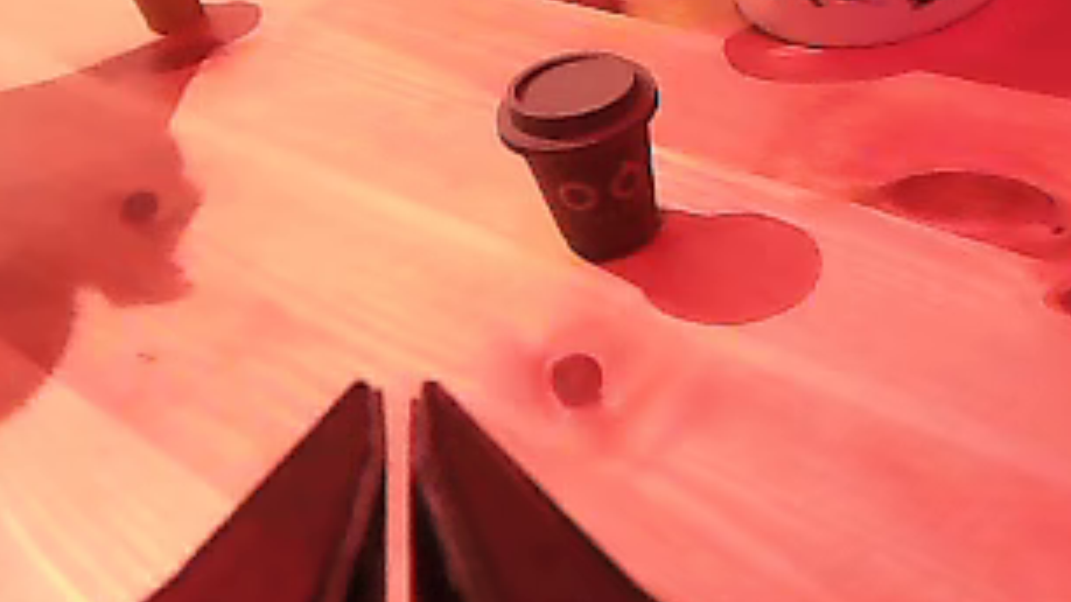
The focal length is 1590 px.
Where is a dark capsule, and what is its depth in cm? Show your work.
Pixel: (582, 152)
Endpoints: (576, 53), (581, 256)
Span in pixels = sqrt((581 - 576)^2 + (256 - 53)^2) = 203 px
True span: about 4.8 cm
Depth = focal length * true span / span in pixels = 1590 * 4.8 / 203 = 37.6 cm
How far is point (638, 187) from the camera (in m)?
0.367
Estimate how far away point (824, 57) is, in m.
0.423
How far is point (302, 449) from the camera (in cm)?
11.7
